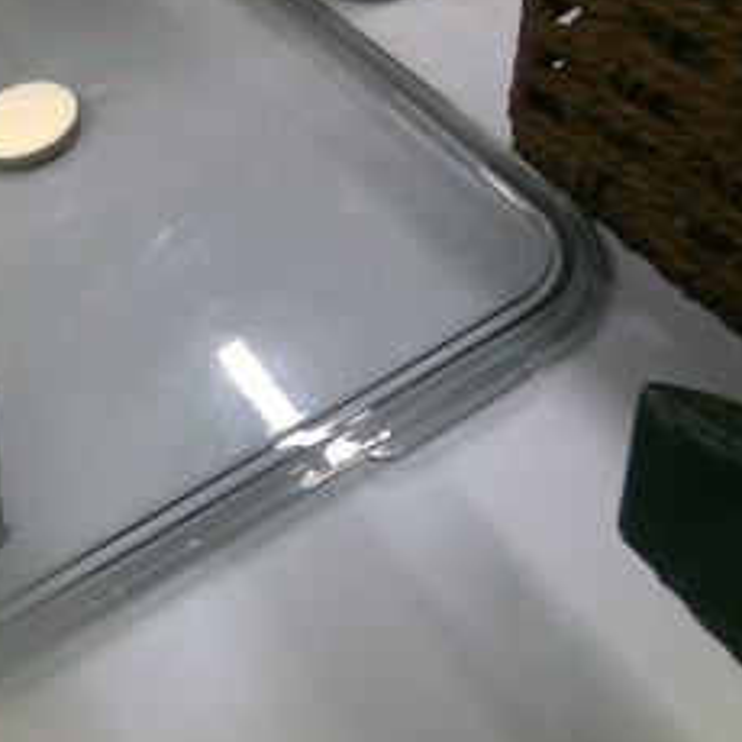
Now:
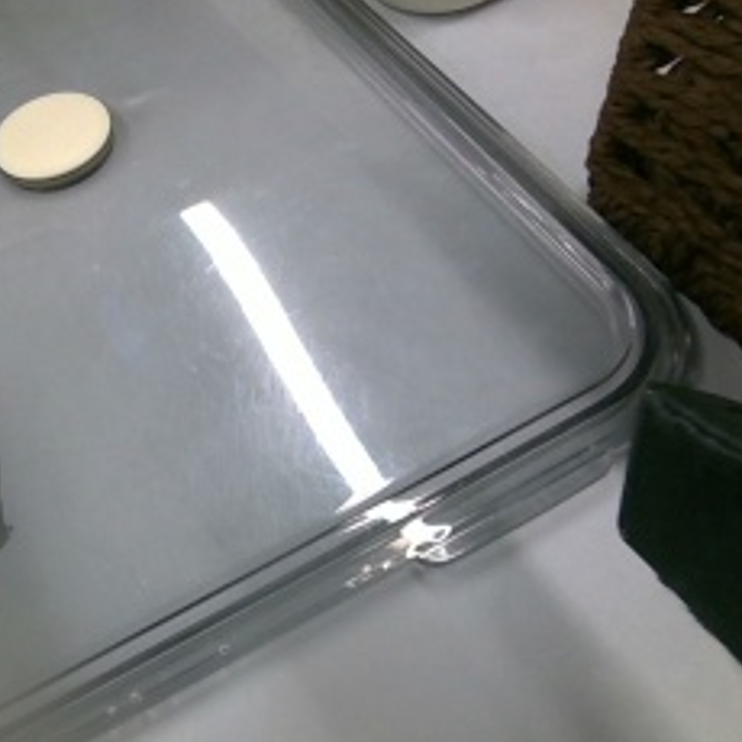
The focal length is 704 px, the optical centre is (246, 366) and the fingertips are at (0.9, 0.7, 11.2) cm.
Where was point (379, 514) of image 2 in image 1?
[330, 422]
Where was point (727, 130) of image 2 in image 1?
[617, 65]
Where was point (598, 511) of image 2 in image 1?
[531, 408]
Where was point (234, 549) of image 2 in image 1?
[202, 460]
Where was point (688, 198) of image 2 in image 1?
[593, 131]
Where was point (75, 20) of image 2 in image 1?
[45, 16]
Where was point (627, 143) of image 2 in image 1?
[539, 89]
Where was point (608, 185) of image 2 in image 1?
[527, 131]
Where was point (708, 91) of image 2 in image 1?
[597, 32]
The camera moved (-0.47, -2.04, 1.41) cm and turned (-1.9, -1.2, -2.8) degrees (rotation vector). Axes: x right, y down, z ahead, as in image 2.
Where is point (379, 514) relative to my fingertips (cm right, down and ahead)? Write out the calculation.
Match in image 1: (330, 422)
Lens distortion: small
With the camera's turn undone = (330, 422) rotated by (1.9, 1.2, 2.8) degrees = (343, 403)
Shift in y = 403 - 514 = -111 px
Pixels from centre = 403 - 366 = 37 px
Depth = (focal length * move down - pixels from centre * move ahead) / shift = (704 * (-2.04) - 37 * 1.41) / (-111) = (-1436.16 - 52.17) / (-111) = -1488.33 / (-111) = 13.4 cm
Right of the camera = (x - centre x) * depth / focal length = (379 - 246) * 13.4 / 704 = 2.5 cm
Down from the camera = (y - centre y) * depth / focal length = (514 - 366) * 13.4 / 704 = 2.8 cm
From the fingertips = (right, down, depth) - fingertips = (2.5, 2.8, 13.4) - (0.9, 0.7, 11.2) = (1.6, 2.1, 2.2) cm
Between the fingers? no
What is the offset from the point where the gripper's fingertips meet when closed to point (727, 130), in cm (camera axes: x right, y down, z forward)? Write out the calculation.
Match in image 1: (617, 65)
Lens distortion: small
With the camera's turn undone = (617, 65) rotated by (1.9, 1.2, 2.8) degrees = (657, 53)
Shift in y = 53 - 130 = -77 px
Pixels from centre = 53 - 366 = -313 px
Depth = (focal length * move down - pixels from centre * move ahead) / shift = (704 * (-2.04) - (-313) * 1.41) / (-77) = (-1436.16 - (-441.33)) / (-77) = -994.83 / (-77) = 12.9 cm
Right of the camera = (x - centre x) * depth / focal length = (727 - 246) * 12.9 / 704 = 8.8 cm
Down from the camera = (y - centre y) * depth / focal length = (130 - 366) * 12.9 / 704 = -4.3 cm
From the fingertips = (right, down, depth) - fingertips = (8.8, -4.3, 12.9) - (0.9, 0.7, 11.2) = (7.9, -5.0, 1.7) cm
Between the fingers? no
